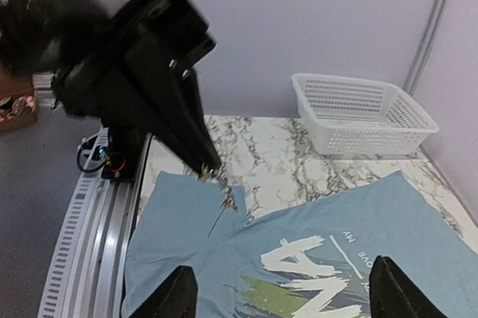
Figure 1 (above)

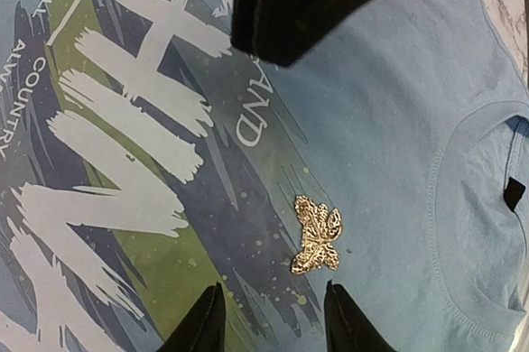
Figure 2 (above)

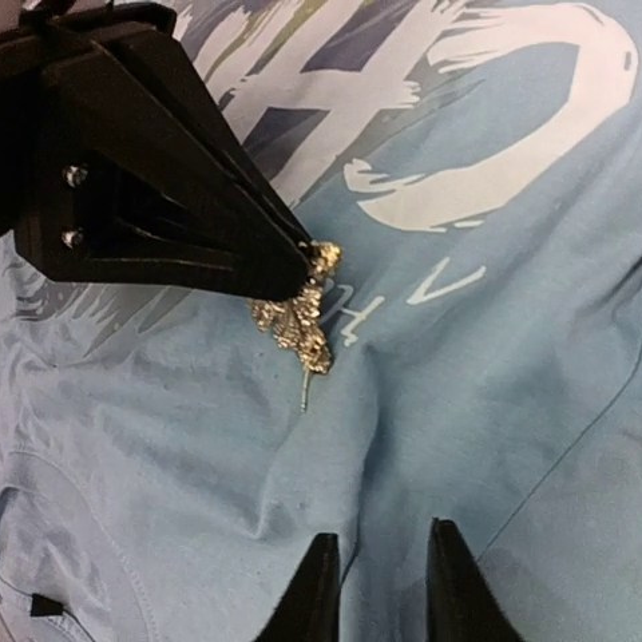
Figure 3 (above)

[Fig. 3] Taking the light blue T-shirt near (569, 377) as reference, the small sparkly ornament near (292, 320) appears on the left side in the photo.
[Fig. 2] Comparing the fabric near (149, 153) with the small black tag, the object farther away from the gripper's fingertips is the small black tag.
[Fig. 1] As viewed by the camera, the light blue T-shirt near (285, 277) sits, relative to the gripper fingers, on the right.
